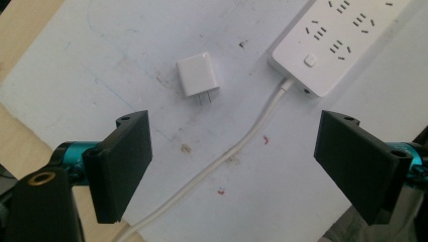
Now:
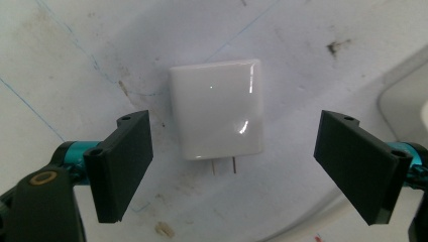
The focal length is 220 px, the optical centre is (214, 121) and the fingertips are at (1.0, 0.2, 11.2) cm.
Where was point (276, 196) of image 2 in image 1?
[236, 116]
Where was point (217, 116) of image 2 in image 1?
[196, 75]
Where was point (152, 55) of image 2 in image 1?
[169, 63]
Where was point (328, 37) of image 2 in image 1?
[238, 41]
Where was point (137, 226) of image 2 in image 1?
[172, 149]
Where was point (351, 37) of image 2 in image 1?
[247, 39]
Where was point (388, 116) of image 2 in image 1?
[272, 66]
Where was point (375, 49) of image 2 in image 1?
[259, 41]
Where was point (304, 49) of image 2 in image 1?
[230, 48]
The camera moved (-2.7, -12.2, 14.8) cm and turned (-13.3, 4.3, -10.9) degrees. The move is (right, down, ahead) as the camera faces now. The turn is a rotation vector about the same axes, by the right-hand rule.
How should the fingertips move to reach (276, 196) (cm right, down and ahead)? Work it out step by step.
Same point in image 1: (236, 116)
Lens distortion: small
With the camera's turn undone = (236, 116) rotated by (13.3, -4.3, 10.9) degrees = (225, 67)
Parallax in y = 67 - 196 = -129 px
Pixels from centre = 67 - 121 = -54 px
Depth = (focal length × move down - pixels from centre × move ahead) / parallax = (220 × (-12.2) - (-54) × 14.8) / (-129) = (-2684 - (-799.2)) / (-129) = -1884.8 / (-129) = 14.6 cm
Right of the camera = (x - centre x) × depth / focal length = (276 - 214) × 14.6 / 220 = 4.1 cm
Down from the camera = (y - centre y) × depth / focal length = (196 - 121) × 14.6 / 220 = 5.0 cm
From the fingertips = (right, down, depth) - fingertips = (4.1, 5.0, 14.6) - (1.0, 0.2, 11.2) = (3.1, 4.8, 3.4) cm
Is that point where the fingertips would close? no
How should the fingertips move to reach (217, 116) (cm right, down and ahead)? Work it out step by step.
Same point in image 1: (196, 75)
Lens distortion: small
With the camera's turn undone = (196, 75) rotated by (13.3, -4.3, 10.9) degrees = (192, 13)
Parallax in y = 13 - 116 = -103 px
Pixels from centre = 13 - 121 = -108 px
Depth = (focal length × move down - pixels from centre × move ahead) / parallax = (220 × (-12.2) - (-108) × 14.8) / (-103) = (-2684 - (-1598.4)) / (-103) = -1085.6 / (-103) = 10.5 cm
Right of the camera = (x - centre x) × depth / focal length = (217 - 214) × 10.5 / 220 = 0.1 cm
Down from the camera = (y - centre y) × depth / focal length = (116 - 121) × 10.5 / 220 = -0.2 cm
From the fingertips = (right, down, depth) - fingertips = (0.1, -0.2, 10.5) - (1.0, 0.2, 11.2) = (-0.9, -0.4, -0.7) cm
Is that point where the fingertips would close? yes
